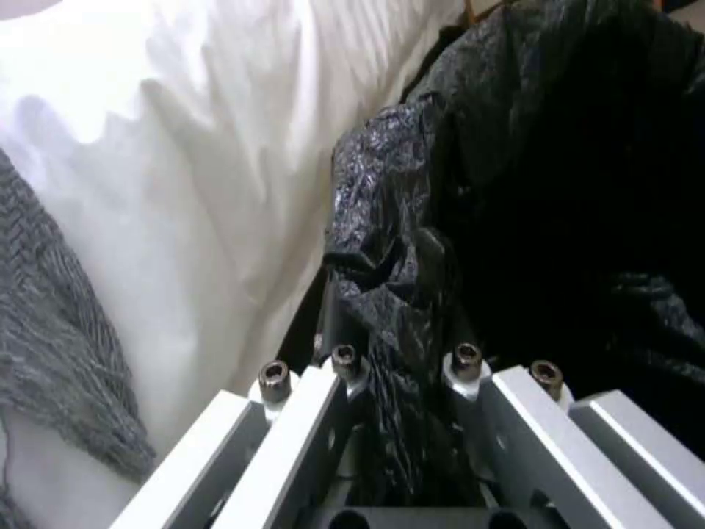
how much farther pixel (145, 316) is than pixel (33, 438): 0.046 m
line length pixel (532, 42) to pixel (33, 438): 0.261 m
pixel (172, 426) distance from viewpoint: 0.220 m
